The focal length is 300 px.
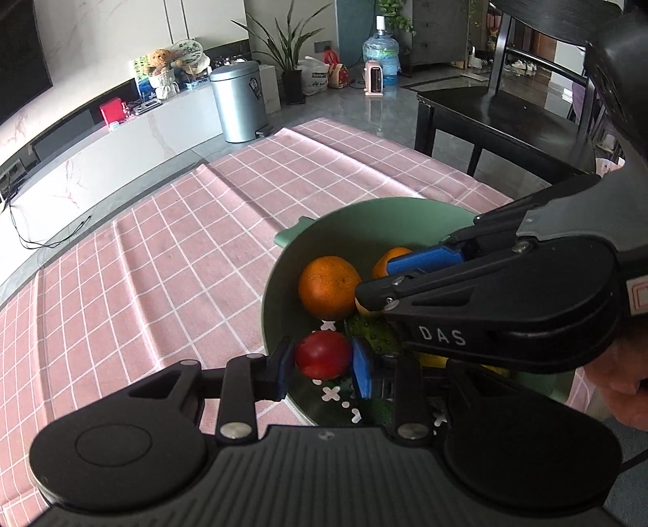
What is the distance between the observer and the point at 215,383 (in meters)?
0.09

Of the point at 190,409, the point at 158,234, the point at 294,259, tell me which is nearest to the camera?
the point at 190,409

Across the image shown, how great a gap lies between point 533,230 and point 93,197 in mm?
1722

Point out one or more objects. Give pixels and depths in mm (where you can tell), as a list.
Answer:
- black chair (506, 122): 507 mm
- cucumber (369, 328)
- round red fruit (323, 356): 142 mm
- green bowl (365, 205): 239 mm

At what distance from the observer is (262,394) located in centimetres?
10.0

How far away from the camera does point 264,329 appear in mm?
167

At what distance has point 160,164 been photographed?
1386 millimetres

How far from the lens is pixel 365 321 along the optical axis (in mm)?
206

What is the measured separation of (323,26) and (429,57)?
109.5 centimetres

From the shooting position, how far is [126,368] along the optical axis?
0.24m

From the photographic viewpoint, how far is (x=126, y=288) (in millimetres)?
303

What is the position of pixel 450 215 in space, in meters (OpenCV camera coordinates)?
(0.104, -0.046, 0.235)

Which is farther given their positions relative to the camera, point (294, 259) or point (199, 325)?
point (199, 325)

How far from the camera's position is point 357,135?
50.2 cm

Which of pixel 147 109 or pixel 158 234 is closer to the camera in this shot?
pixel 158 234

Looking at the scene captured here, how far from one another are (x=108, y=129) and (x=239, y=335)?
1.57 metres

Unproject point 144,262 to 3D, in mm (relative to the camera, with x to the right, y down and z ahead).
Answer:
(-225, -11, 328)

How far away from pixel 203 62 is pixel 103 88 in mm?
595
